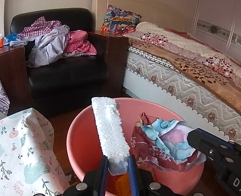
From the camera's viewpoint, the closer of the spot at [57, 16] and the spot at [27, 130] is the spot at [27, 130].
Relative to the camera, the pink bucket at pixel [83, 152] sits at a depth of 8.8 inches.
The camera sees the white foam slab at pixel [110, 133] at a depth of 5.8 inches.
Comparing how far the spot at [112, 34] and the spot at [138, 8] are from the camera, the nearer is the spot at [112, 34].
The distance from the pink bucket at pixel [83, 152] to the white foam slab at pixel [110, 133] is 4.3 inches.
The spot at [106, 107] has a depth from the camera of 6.8 inches.
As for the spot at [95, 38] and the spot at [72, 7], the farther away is the spot at [72, 7].
